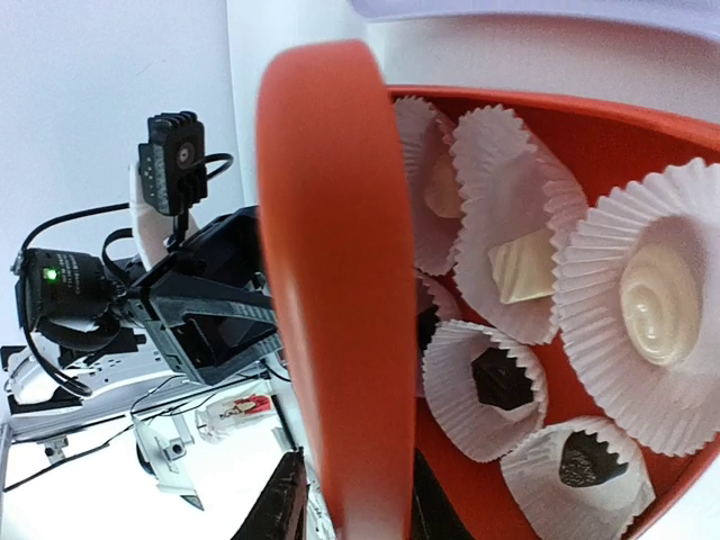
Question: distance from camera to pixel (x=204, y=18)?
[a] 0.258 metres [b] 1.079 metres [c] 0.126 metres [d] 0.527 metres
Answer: d

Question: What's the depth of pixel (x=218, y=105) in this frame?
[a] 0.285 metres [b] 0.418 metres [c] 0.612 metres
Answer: c

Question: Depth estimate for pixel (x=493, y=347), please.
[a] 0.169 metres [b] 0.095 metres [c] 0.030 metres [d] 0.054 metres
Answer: a

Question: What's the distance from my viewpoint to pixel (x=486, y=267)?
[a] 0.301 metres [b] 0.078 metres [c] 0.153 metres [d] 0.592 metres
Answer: c

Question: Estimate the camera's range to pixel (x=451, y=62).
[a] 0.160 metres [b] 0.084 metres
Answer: a

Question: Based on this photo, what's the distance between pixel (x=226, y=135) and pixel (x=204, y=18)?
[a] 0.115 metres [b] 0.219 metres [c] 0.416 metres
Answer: b

